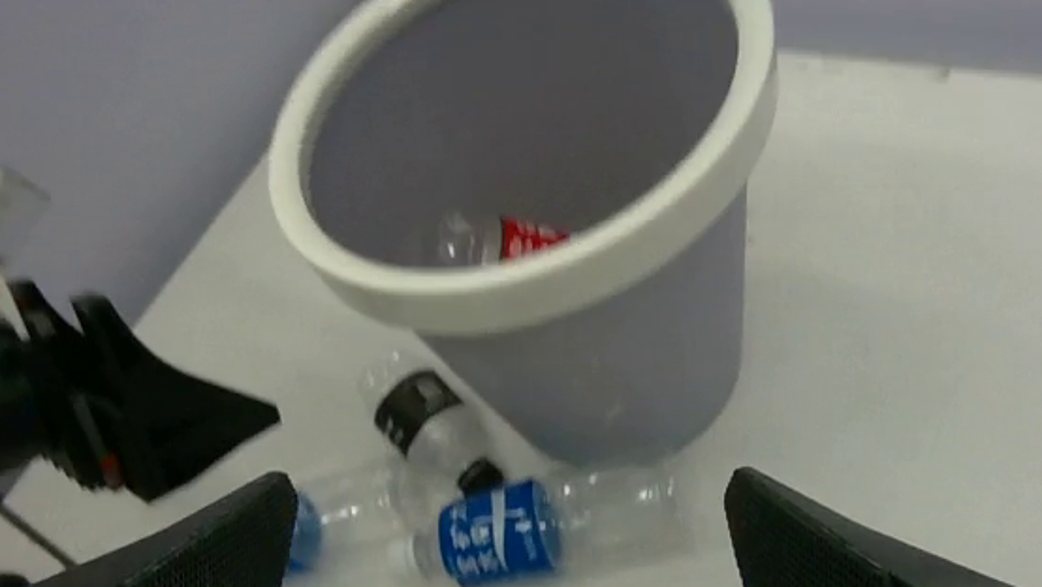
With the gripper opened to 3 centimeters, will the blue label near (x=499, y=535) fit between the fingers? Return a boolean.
false
